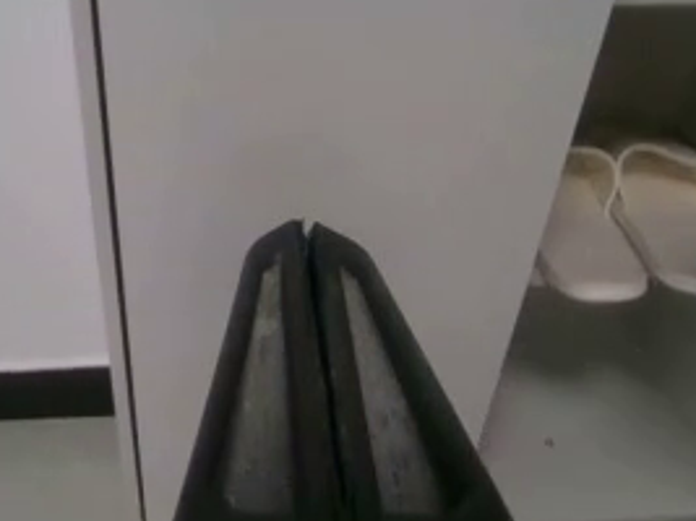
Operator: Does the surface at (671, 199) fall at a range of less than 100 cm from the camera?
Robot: Yes
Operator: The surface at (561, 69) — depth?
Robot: ~42.4 cm
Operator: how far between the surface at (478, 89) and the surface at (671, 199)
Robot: ~31.2 cm
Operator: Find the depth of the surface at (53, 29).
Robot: ~63.1 cm
